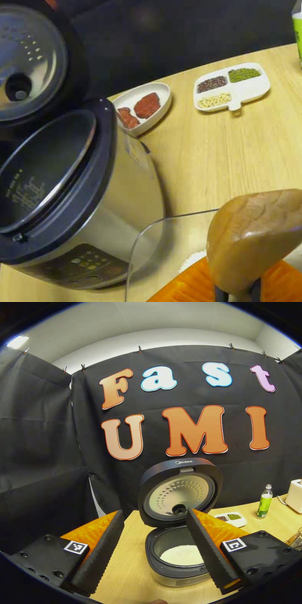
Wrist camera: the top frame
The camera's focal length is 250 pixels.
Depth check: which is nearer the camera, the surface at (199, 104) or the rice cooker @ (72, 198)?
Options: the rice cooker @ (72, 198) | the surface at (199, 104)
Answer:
the rice cooker @ (72, 198)
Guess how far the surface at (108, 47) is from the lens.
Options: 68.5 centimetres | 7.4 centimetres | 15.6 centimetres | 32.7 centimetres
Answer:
68.5 centimetres
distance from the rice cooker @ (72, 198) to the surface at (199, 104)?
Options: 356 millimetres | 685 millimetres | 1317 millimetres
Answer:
356 millimetres
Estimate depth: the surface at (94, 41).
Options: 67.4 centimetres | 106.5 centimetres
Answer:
67.4 centimetres
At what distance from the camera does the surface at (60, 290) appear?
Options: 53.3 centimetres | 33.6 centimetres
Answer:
33.6 centimetres
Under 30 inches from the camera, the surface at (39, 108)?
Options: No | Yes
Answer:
Yes
